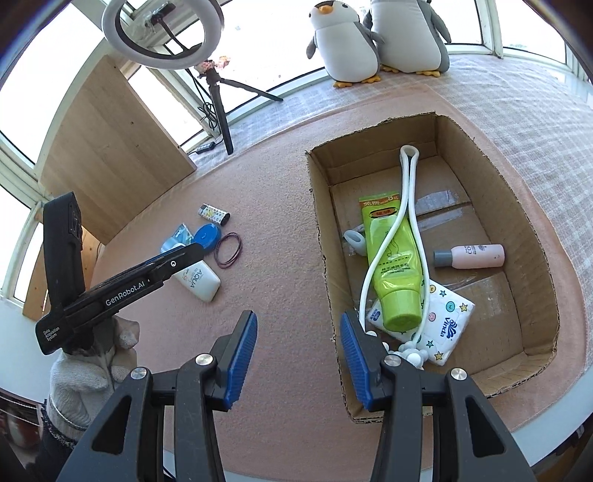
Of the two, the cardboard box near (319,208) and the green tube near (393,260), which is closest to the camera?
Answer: green tube
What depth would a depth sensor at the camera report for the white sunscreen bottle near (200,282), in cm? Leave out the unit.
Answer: 28.3
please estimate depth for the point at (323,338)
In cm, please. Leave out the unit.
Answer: 20.9
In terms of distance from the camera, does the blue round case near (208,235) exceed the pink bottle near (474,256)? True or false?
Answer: true
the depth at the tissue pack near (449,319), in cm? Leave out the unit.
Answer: 13.6
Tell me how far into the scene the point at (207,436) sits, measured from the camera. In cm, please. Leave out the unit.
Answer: 4.4
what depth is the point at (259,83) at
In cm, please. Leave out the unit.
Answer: 45.6
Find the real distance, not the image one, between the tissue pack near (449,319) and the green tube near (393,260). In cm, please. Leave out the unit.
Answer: 6.4
